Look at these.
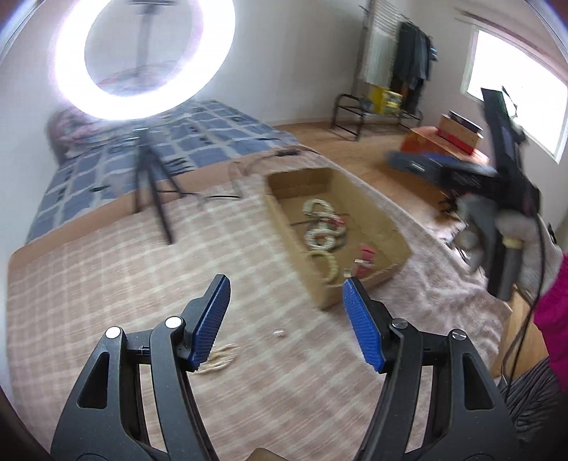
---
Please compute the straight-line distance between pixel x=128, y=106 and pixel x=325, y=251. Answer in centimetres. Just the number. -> 38.1
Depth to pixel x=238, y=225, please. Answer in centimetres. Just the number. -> 39.3
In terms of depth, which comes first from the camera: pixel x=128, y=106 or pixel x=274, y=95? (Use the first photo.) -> pixel x=128, y=106
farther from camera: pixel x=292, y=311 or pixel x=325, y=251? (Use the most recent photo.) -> pixel x=325, y=251
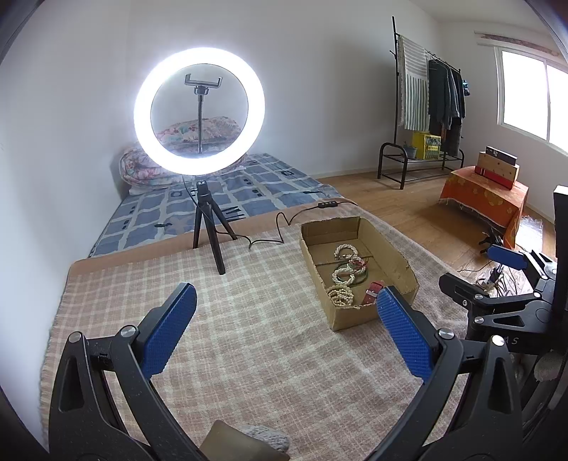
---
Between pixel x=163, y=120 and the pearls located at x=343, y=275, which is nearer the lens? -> pearls located at x=343, y=275
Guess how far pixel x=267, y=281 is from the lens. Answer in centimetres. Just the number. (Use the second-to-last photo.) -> 31.3
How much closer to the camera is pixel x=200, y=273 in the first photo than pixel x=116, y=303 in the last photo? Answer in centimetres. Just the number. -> 4.8
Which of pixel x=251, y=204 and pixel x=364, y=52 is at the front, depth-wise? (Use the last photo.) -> pixel x=251, y=204
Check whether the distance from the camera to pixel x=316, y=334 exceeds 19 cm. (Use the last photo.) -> Yes.
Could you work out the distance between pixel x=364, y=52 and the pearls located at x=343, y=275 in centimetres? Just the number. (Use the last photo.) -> 221.1
